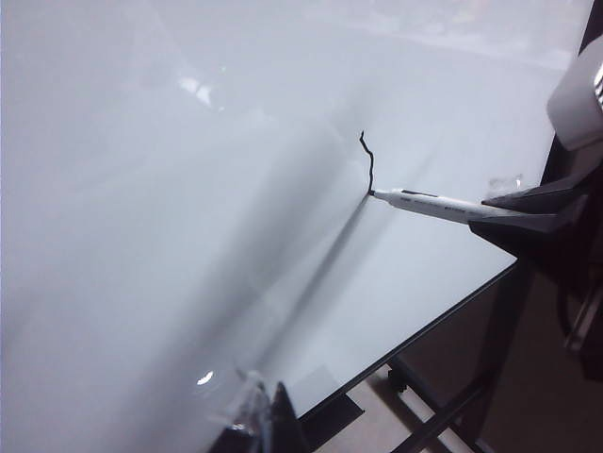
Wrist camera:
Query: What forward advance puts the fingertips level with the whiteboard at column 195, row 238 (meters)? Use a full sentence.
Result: To be level with the whiteboard at column 195, row 238, the gripper must still advance 0.163 m.
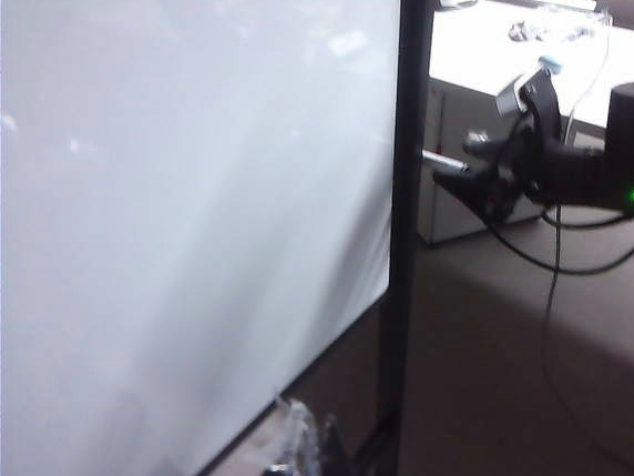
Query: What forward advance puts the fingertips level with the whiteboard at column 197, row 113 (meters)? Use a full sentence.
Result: To be level with the whiteboard at column 197, row 113, the gripper must still advance 0.250 m.
